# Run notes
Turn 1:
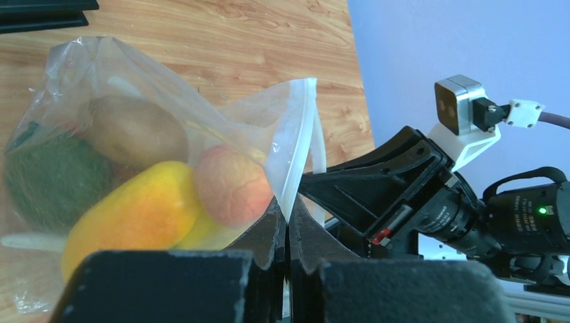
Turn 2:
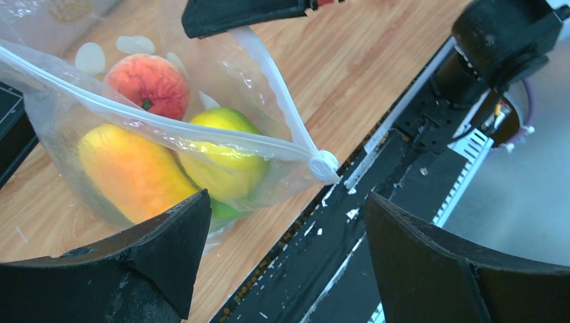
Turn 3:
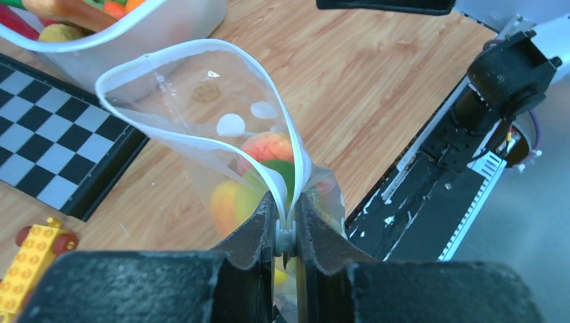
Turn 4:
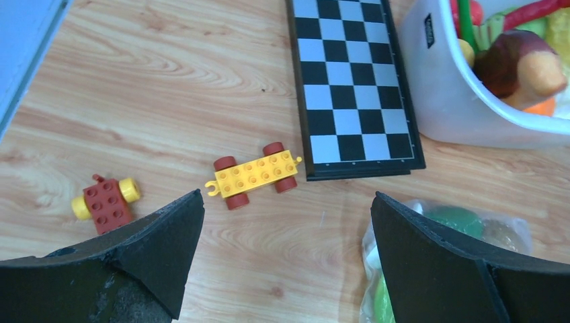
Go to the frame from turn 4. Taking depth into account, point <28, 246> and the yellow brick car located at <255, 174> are 9.9 inches apart.
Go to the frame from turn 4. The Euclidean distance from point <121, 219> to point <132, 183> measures 1.5 inches.
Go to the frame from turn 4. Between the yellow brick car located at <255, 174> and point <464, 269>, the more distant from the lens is the yellow brick car located at <255, 174>.
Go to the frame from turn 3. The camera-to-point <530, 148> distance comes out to 17.9 inches.
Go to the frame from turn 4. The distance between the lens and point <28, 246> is 12.0 inches.
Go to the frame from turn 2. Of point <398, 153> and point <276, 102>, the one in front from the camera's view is point <276, 102>.
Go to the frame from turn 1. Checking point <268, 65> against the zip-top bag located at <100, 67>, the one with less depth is the zip-top bag located at <100, 67>.
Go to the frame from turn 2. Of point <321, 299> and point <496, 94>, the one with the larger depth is point <496, 94>.
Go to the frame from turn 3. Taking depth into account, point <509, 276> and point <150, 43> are 18.4 inches apart.
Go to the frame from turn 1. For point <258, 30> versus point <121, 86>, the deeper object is point <258, 30>.
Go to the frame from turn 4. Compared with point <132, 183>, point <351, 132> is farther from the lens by 2.3 inches.
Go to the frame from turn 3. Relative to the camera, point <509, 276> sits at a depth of 1.3 inches.
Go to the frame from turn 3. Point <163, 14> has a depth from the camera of 15.3 inches.
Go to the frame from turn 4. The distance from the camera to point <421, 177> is 16.8 inches.
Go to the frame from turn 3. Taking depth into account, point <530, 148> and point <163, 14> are 23.0 inches apart.
